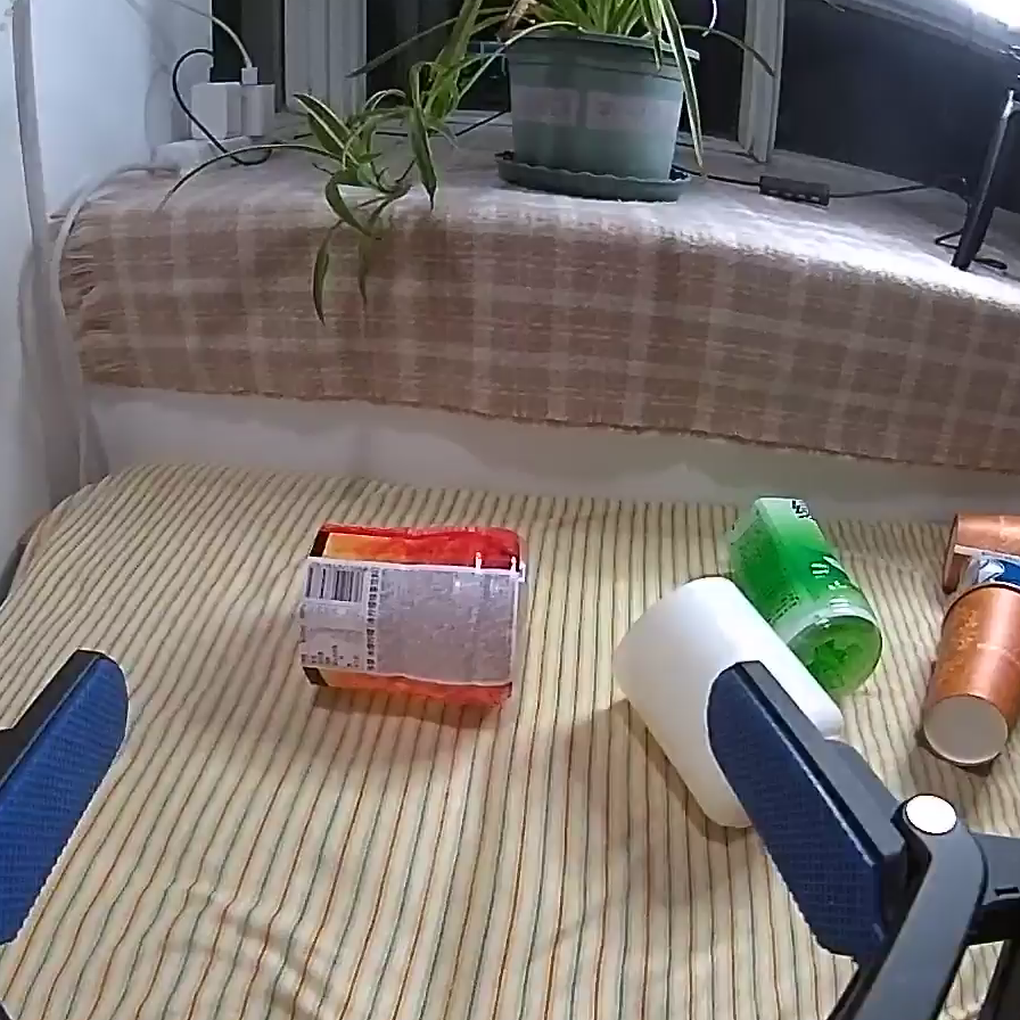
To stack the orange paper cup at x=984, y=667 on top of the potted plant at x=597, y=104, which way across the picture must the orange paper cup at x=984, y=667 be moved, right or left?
left
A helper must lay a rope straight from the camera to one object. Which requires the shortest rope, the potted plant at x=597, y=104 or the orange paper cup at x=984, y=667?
the orange paper cup
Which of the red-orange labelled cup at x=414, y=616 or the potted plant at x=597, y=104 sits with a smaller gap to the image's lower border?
the red-orange labelled cup
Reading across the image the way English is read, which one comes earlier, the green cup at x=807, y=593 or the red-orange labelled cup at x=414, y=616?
the red-orange labelled cup
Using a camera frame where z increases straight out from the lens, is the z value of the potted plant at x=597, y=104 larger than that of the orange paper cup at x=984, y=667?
yes
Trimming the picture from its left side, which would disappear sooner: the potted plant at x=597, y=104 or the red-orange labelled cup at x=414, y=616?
the red-orange labelled cup
